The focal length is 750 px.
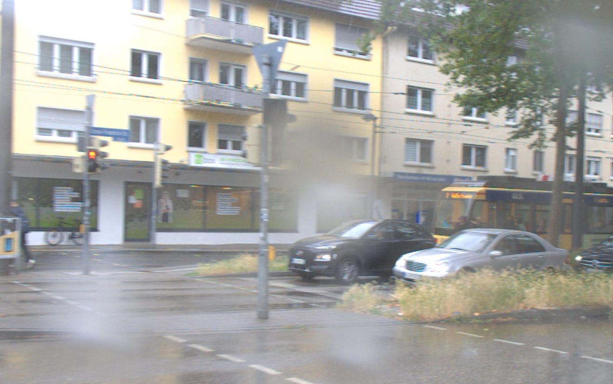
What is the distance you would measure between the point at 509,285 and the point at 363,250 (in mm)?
5202

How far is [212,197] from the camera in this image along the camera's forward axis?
4024 centimetres

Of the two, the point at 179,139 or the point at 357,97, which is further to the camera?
the point at 357,97

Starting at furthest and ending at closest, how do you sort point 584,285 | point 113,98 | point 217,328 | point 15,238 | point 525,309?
point 113,98
point 15,238
point 584,285
point 525,309
point 217,328

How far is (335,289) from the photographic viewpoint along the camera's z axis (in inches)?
646

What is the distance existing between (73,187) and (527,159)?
27.6 meters

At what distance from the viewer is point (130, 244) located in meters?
32.2

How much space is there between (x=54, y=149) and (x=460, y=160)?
2351 centimetres

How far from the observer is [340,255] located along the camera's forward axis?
1757 cm

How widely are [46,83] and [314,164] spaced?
1366 cm

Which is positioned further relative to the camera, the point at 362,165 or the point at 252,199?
the point at 362,165

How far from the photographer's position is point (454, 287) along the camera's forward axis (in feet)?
42.2

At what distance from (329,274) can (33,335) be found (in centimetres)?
939

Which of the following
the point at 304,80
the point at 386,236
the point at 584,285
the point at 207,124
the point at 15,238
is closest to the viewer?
the point at 584,285

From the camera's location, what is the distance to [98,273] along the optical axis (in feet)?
60.0

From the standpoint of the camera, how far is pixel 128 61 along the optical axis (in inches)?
1275

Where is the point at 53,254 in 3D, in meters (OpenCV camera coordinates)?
(-10.28, 2.40, 30.12)

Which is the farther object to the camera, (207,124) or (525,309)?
(207,124)

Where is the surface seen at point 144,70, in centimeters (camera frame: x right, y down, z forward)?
(-711, -508, 3293)

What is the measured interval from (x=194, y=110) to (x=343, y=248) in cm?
1818

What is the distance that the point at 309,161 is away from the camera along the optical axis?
124ft

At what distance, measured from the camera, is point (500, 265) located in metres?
16.2

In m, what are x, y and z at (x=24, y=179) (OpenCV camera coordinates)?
(-13.31, -0.57, 35.07)
